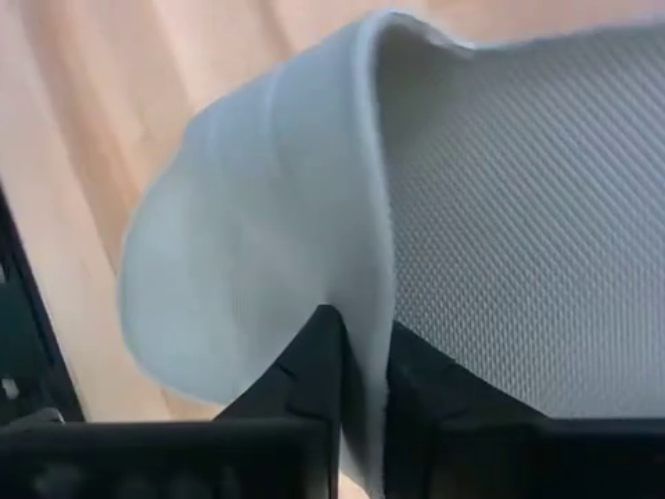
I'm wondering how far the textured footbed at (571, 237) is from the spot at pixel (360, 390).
~2.9 inches
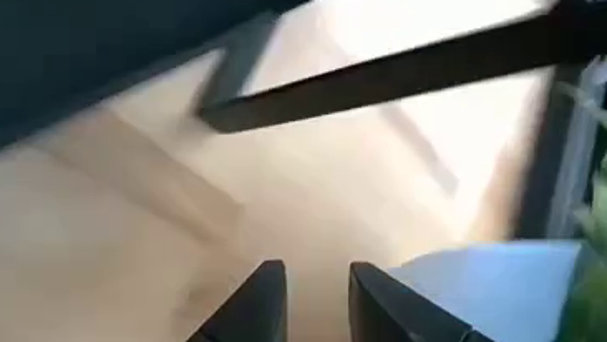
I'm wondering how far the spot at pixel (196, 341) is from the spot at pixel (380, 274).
~1.6 inches
